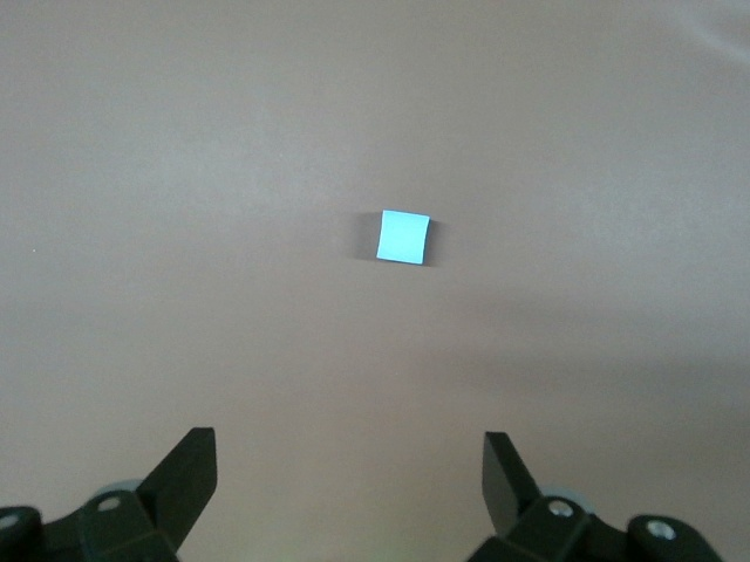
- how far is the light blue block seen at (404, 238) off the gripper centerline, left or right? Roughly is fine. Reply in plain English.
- Close to 43mm right.
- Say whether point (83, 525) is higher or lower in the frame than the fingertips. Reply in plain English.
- Point (83, 525) is lower in the frame.
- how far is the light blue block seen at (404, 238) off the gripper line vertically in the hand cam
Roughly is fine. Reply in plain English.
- You need 86mm up.
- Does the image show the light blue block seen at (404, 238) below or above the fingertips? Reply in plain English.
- In the image, the light blue block seen at (404, 238) is above the fingertips.
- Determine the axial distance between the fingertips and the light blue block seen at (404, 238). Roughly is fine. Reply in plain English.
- Around 423mm to go.
